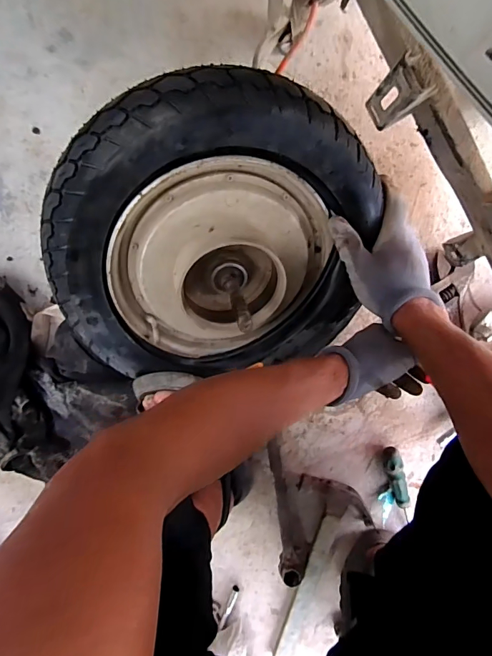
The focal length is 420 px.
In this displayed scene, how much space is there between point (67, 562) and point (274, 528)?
517mm

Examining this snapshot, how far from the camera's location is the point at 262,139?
15.89 inches

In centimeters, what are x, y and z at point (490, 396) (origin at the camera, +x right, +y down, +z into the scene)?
(20.5, 5.8, 35.0)

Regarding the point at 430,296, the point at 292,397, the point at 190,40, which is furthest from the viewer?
the point at 190,40

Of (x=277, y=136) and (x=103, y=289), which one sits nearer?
(x=277, y=136)

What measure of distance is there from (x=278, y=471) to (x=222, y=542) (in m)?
0.161

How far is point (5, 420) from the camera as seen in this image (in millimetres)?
598

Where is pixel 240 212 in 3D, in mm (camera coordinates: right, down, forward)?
(-6, -123, 444)

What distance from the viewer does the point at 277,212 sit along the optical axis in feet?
1.471

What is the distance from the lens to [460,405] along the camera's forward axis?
1.241 feet

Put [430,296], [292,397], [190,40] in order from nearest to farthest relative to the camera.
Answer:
[292,397] → [430,296] → [190,40]

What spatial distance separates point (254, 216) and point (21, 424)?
46.0 centimetres

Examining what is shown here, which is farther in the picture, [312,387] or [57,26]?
[57,26]

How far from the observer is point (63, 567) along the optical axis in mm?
203

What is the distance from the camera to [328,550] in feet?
2.137

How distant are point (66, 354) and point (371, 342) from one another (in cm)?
42.1

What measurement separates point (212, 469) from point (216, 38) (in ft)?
1.899

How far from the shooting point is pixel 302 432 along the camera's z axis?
25.42 inches

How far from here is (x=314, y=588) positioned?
659 millimetres

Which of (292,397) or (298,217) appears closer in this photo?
(292,397)

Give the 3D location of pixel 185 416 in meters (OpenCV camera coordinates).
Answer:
(-0.044, 0.065, 0.305)

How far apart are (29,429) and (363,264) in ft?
1.722

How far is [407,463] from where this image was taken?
0.640 meters
